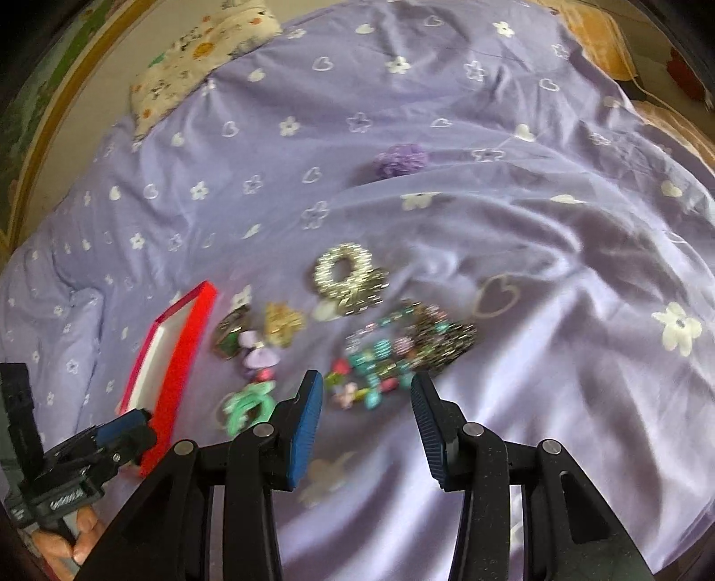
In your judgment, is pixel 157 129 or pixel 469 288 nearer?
pixel 469 288

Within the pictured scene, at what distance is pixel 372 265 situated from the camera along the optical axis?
0.805ft

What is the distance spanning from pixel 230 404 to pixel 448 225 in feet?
0.765

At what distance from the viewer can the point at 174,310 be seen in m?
0.408

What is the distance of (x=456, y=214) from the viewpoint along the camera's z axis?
0.731ft

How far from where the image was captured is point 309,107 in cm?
41.6

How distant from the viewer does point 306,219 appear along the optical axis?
346 millimetres

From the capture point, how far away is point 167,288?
0.507 metres

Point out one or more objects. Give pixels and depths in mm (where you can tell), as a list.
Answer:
- patterned pillow (201, 58)
- beaded bracelet (402, 349)
- silver bracelet (344, 273)
- purple scrunchie (400, 161): 311 mm
- red-rimmed box (179, 353): 279 mm

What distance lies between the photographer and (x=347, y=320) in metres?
0.224

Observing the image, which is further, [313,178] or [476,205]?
[313,178]

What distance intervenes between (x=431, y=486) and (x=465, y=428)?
60 mm

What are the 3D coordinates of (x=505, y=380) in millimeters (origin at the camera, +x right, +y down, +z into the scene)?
(75, 39, 128)

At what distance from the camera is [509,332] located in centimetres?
13.8

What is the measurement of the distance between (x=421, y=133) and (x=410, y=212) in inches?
9.53

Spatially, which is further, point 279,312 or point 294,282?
point 294,282

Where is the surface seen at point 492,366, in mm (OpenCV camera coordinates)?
(68, 31, 132)

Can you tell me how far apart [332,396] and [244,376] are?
0.107 meters
